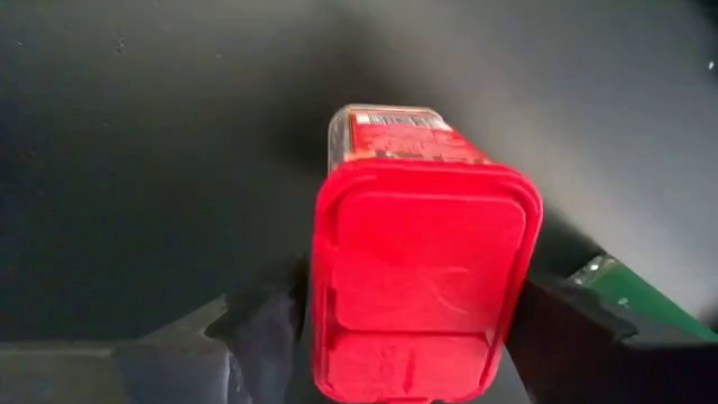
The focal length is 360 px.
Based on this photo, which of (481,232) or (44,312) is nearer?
(481,232)

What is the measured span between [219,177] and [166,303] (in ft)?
0.244

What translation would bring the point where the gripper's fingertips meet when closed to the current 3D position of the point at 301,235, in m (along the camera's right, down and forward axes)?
(-0.041, -0.005, 0.061)

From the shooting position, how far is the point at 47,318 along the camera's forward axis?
18.0cm

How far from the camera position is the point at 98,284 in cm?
17.4

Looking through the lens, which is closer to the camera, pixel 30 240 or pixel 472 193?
pixel 472 193

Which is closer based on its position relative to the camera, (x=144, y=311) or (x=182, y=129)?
(x=182, y=129)

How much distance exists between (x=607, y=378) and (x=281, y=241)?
0.137 meters

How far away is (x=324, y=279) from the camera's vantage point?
7.8 cm

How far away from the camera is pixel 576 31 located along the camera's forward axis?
142mm

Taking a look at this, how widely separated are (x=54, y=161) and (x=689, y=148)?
0.908 ft

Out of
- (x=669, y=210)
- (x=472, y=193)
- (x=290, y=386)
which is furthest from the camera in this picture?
(x=290, y=386)

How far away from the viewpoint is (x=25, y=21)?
0.430 feet

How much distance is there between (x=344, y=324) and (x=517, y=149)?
117 millimetres

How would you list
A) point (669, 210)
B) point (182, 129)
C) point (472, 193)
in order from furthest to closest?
1. point (669, 210)
2. point (182, 129)
3. point (472, 193)

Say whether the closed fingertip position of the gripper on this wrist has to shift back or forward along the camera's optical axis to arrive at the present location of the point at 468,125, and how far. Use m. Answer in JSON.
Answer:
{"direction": "forward", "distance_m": 0.045}

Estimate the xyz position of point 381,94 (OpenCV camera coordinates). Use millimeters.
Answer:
(7, -45, 148)

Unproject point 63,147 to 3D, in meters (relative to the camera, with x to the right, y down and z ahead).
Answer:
(-0.125, -0.024, 0.149)

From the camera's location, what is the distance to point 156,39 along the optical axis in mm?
136

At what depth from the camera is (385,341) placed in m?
0.085

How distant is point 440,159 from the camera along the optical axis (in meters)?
0.073

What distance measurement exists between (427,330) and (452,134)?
0.165ft

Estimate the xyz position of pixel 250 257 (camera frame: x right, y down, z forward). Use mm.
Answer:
(-55, 25, 173)

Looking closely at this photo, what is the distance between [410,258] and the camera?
7.6 cm

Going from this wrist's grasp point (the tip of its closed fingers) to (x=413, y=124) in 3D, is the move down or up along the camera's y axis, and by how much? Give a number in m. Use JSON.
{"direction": "up", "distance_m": 0.042}

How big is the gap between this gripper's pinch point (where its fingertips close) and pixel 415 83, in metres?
0.078

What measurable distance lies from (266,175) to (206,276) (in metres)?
0.061
